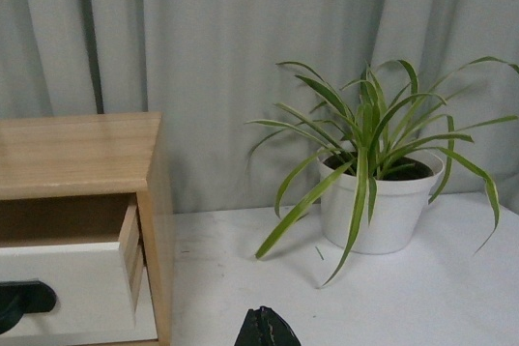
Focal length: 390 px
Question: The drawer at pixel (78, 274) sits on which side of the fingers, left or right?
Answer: left

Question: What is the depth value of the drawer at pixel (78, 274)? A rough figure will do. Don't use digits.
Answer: twenty-seven centimetres

